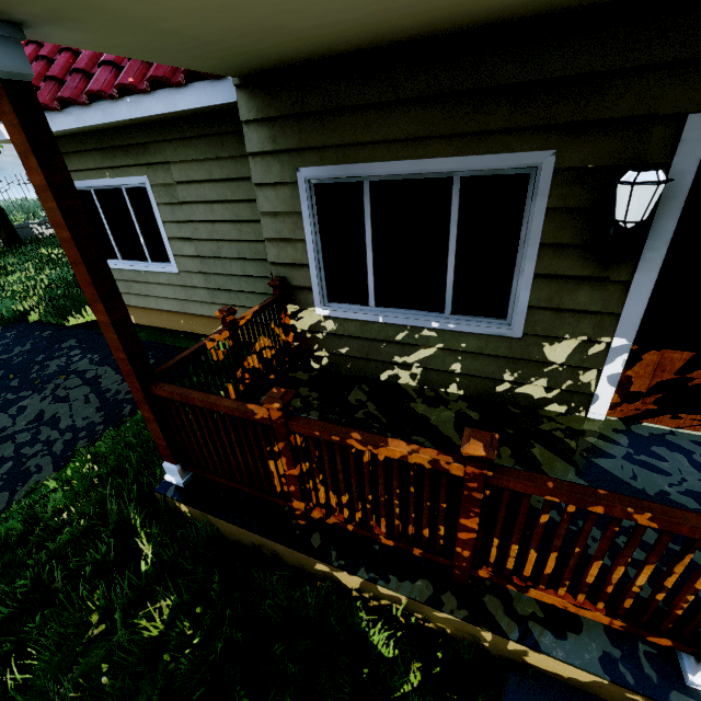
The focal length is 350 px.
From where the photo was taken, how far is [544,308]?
283 cm

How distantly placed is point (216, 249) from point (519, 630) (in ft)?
17.0

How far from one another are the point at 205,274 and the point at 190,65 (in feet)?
10.9

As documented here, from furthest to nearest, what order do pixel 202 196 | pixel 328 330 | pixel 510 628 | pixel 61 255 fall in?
1. pixel 61 255
2. pixel 202 196
3. pixel 328 330
4. pixel 510 628

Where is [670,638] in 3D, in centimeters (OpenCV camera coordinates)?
(146, 131, 159)

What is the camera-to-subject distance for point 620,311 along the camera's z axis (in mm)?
2613

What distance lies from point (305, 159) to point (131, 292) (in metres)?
4.92

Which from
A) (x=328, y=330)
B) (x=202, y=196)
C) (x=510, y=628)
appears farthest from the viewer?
(x=202, y=196)

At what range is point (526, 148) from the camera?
7.79 ft

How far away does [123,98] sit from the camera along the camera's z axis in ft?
12.9

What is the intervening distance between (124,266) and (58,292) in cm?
360

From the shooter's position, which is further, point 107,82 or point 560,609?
point 107,82

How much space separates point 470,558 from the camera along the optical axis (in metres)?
1.87

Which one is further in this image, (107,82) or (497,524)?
(107,82)

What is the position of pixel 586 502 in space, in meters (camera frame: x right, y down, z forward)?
(0.95, 0.61, 1.41)

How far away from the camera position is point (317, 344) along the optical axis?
13.0 ft

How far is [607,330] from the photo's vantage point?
8.91 ft

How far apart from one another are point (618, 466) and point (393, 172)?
2.83 m

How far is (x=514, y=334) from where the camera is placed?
3.02 m

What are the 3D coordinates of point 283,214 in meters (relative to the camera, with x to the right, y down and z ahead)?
(-0.65, -1.31, 3.36)

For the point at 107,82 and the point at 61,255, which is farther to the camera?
the point at 61,255

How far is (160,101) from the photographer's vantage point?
12.3 ft

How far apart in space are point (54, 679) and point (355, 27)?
4.14m
